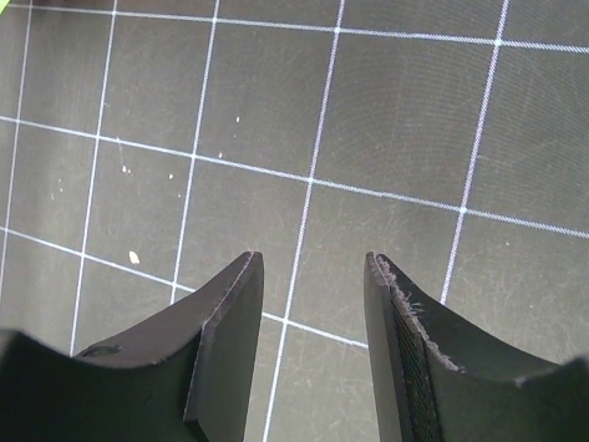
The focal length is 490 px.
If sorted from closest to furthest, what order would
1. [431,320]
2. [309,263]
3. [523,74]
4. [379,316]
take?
[431,320]
[379,316]
[523,74]
[309,263]

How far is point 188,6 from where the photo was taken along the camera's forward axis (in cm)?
39.0

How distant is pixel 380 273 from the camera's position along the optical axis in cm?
12.3

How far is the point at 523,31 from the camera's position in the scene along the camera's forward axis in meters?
0.289

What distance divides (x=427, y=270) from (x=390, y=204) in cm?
5.1

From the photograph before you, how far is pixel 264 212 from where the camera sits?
14.69 inches

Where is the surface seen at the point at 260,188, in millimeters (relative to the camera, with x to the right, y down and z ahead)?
(-25, -25, 373)

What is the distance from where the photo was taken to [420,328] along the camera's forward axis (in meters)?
0.087

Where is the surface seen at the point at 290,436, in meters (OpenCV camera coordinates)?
(-0.003, 0.165, 0.377)

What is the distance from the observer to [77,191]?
452 mm

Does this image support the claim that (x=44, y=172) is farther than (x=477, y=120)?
Yes

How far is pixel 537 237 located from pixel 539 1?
144 mm

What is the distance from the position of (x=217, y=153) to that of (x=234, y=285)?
289mm

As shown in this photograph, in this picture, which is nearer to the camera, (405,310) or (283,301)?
(405,310)

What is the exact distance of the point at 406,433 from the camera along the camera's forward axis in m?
0.081

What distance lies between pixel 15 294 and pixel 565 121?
19.95 inches

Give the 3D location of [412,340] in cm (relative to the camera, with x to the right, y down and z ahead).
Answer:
(2.0, 2.0, 8.2)

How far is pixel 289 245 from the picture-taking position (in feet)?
1.202

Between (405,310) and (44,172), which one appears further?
(44,172)

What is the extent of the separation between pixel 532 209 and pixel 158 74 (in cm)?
30.5

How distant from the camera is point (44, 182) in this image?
1.542 ft

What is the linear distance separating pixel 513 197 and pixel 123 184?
31.4 centimetres

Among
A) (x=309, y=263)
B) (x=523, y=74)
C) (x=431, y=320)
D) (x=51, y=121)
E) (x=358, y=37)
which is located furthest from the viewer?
(x=51, y=121)
